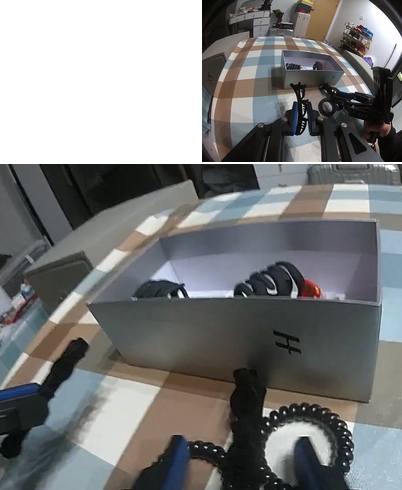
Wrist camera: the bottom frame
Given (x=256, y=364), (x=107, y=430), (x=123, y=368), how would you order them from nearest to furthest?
(x=256, y=364), (x=107, y=430), (x=123, y=368)

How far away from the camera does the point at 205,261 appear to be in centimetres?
23.8

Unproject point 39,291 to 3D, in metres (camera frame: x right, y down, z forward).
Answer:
(-0.472, -0.118, 0.721)

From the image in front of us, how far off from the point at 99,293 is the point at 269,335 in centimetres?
13.3

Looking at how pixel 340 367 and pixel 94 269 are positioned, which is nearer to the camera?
pixel 340 367

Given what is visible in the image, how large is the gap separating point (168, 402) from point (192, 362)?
0.03 m

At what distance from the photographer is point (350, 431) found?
11.2 centimetres

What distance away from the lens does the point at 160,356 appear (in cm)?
18.7

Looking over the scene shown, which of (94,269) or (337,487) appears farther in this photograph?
(94,269)

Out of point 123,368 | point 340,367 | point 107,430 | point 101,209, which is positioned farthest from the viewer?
point 101,209

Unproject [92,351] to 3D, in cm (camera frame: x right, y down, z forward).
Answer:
(-10.9, 2.1, 26.8)

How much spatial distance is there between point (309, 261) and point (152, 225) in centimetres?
42.5

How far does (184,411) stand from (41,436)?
0.14 m

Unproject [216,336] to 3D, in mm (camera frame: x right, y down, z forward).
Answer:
(8, 5, 146)

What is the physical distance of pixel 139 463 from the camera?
15.0cm

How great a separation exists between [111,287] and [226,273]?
9.6 centimetres

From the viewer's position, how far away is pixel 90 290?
1.353ft

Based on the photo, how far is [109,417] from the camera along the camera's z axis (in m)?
0.19

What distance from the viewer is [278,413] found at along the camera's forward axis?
0.440 feet

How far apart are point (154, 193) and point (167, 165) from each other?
144.9cm

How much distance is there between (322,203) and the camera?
376mm

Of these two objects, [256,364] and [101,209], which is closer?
[256,364]

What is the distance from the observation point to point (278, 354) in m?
0.13
